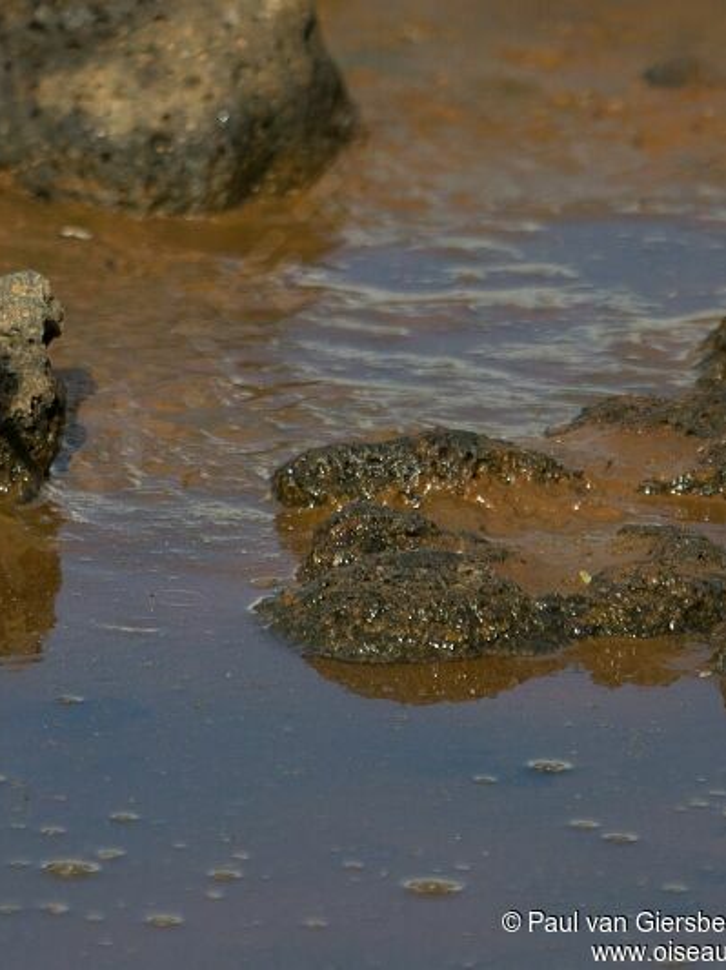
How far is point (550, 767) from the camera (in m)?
8.781
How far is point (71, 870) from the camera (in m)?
7.980
